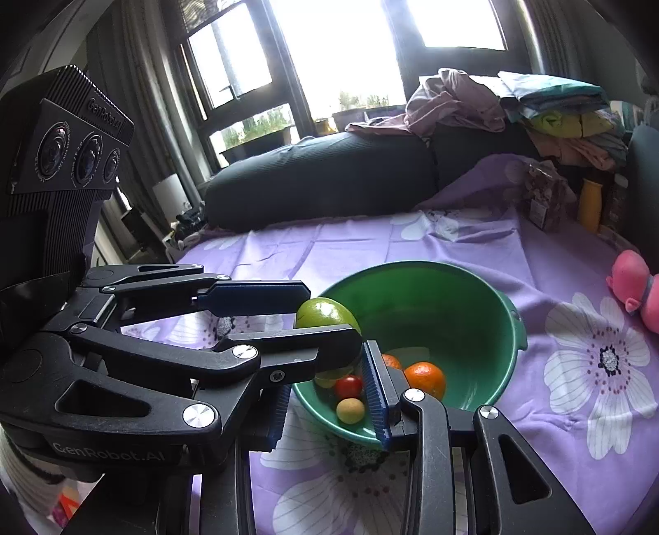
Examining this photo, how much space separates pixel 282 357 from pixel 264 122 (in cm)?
151.8

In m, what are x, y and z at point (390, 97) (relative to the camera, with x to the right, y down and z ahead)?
(0.317, -0.946, 1.019)

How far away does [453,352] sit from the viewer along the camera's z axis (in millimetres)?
245

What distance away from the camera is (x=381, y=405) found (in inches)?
2.91

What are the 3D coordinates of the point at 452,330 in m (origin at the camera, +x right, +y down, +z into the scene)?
(0.141, 0.054, 0.260)

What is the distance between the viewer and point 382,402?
75 mm

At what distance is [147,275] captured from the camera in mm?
108

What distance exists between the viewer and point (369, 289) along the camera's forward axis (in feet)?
0.971

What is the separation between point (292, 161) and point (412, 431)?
70.6cm

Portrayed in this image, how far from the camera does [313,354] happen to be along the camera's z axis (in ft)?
0.266

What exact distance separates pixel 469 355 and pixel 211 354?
0.251 meters

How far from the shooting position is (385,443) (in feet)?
0.210

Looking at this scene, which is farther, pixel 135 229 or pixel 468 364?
pixel 135 229

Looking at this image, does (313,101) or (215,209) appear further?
(313,101)

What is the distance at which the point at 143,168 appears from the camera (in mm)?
1166

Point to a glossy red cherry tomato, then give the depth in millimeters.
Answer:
(348,386), 235 millimeters

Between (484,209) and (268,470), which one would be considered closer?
(268,470)

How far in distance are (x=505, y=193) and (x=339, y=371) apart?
566 millimetres
